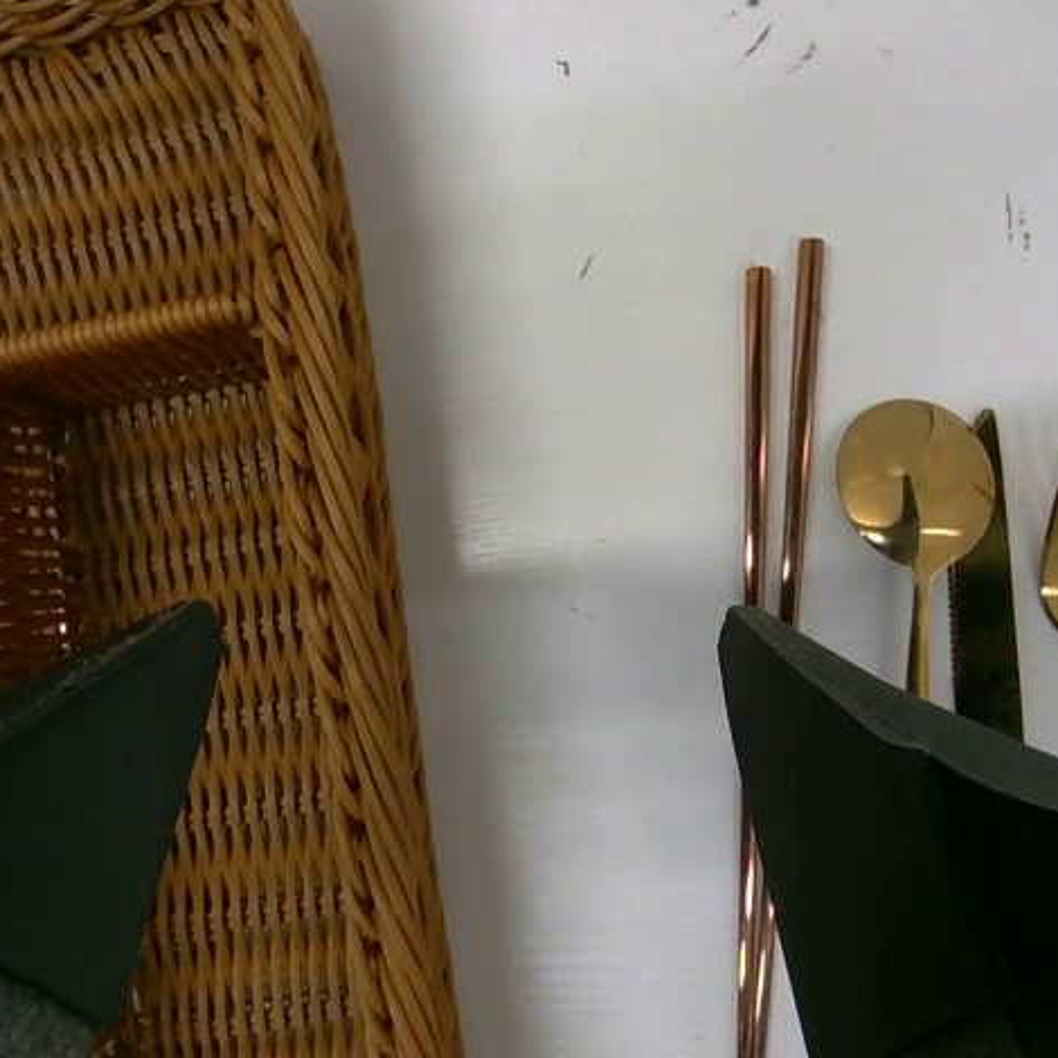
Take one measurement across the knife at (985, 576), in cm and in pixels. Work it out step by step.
Real size ≈ 1.6 cm
Opposite edges: (950, 579), (1012, 574)
Size in pixels = √((1012 - 950)² + (579 - 574)²) = 62 px
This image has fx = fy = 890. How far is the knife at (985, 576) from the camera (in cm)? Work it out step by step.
Distance from the camera = focal length × real size / size in pixels = 890 × 1.6 / 62 = 23.0 cm
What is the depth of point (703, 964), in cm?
24.3
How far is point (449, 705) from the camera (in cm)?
25.4
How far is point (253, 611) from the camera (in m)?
0.25
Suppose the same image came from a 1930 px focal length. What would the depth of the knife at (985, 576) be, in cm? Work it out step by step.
Distance from the camera = focal length × real size / size in pixels = 1930 × 1.6 / 62 = 49.8 cm
